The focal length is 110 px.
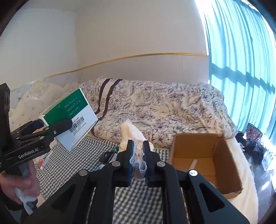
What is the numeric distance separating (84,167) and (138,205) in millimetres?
343

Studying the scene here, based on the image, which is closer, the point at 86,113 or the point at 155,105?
the point at 86,113

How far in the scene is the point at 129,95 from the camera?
2.948ft

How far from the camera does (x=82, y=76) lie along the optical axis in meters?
1.59

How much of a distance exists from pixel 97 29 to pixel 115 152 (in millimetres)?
1752

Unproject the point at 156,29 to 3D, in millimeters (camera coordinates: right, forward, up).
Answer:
(226, 952, 1037)

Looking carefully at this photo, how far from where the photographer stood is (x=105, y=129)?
2.227ft

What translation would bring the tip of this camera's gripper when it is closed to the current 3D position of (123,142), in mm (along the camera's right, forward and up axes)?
(-19, 1, 3)

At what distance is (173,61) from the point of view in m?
1.07

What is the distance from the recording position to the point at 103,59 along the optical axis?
1.35 metres

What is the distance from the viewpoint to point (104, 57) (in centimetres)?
133.3

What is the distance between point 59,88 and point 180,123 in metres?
1.66

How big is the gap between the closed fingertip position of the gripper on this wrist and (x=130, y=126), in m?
0.03

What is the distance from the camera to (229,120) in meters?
0.49

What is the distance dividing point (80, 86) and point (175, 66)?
1113 mm

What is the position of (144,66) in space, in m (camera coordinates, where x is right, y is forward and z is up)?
(0.076, 1.210, 0.609)

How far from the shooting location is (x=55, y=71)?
3.937 ft

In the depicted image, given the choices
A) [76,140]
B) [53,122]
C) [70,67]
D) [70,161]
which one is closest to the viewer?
[53,122]

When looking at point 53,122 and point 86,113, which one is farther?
point 86,113

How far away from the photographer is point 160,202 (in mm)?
282

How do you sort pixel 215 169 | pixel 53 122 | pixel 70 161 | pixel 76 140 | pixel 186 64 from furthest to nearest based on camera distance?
pixel 186 64
pixel 70 161
pixel 215 169
pixel 76 140
pixel 53 122

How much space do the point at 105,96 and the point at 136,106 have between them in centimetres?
32.6

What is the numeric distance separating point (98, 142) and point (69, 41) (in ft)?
6.37

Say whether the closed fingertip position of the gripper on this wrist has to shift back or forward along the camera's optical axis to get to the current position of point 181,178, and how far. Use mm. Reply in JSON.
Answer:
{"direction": "back", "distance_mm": 67}

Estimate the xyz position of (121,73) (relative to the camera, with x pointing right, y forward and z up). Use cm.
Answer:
(-22.0, 134.4, 56.9)

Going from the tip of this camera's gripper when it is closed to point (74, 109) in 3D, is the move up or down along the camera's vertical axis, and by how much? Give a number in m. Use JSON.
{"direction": "up", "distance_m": 0.047}
